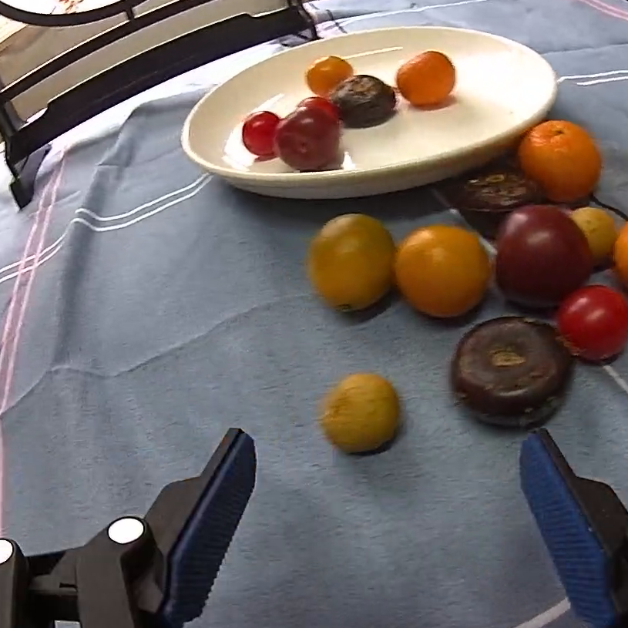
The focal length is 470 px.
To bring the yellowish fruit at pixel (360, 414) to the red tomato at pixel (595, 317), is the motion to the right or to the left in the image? right
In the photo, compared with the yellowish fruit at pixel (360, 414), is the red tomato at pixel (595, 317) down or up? up
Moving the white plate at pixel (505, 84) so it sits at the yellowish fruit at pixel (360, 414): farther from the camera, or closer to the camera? closer
